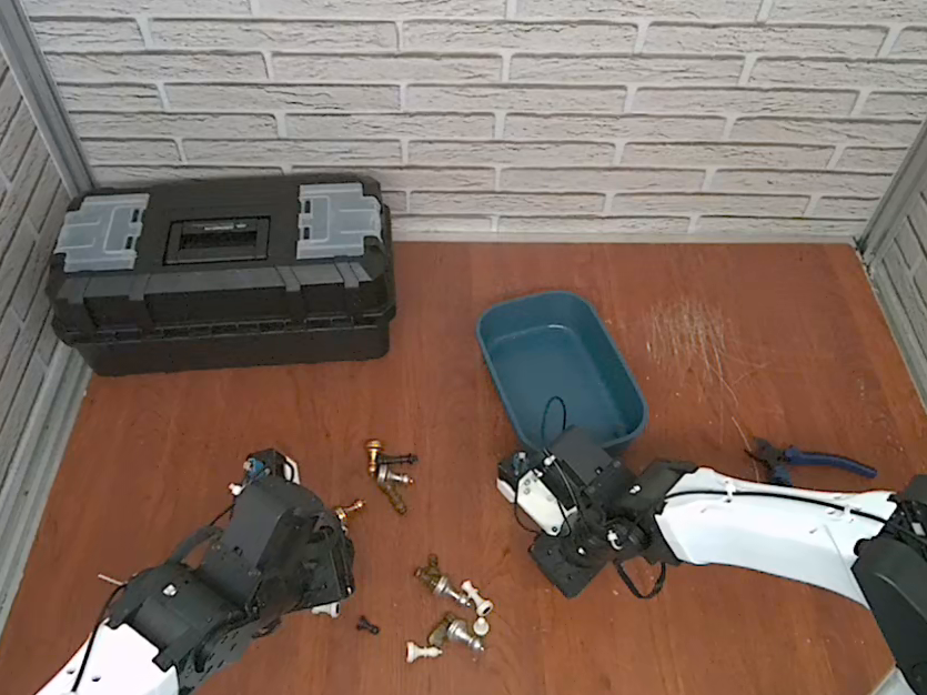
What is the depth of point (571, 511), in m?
0.742
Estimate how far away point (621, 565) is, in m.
0.792
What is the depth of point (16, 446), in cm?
103.5
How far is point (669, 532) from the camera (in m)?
0.634
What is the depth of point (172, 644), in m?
0.540
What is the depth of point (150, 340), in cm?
97.5
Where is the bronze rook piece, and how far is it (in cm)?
(436, 636), 84.8 cm
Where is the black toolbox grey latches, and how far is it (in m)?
(257, 268), 0.955 m
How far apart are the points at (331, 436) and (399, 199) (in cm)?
39.4
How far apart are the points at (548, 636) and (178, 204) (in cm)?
68.3
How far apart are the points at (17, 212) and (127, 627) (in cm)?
67.8
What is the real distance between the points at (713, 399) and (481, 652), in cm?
44.8
